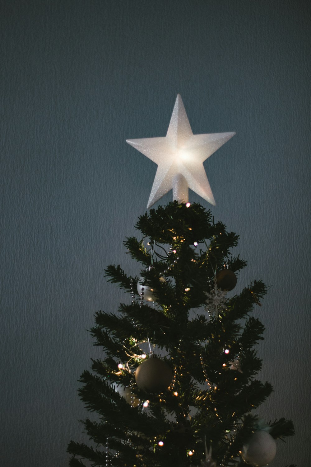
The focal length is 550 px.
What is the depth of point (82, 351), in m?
1.342
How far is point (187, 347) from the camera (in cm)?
82.6
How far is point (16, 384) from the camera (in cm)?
132.0
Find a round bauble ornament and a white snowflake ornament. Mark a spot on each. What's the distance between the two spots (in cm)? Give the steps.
Round bauble ornament: at (153, 375), depth ≈ 82.4 cm
White snowflake ornament: at (215, 299), depth ≈ 87.6 cm
Gap in the image plane ≈ 14.5 cm
Depth gap = 87.6 − 82.4 = 5.2 cm
Total distance = √(gap in the image plane² + depth gap²) = √(14.5² + 5.2²) = 15.4 cm
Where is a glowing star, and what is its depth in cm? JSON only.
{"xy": [180, 158], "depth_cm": 101.4}
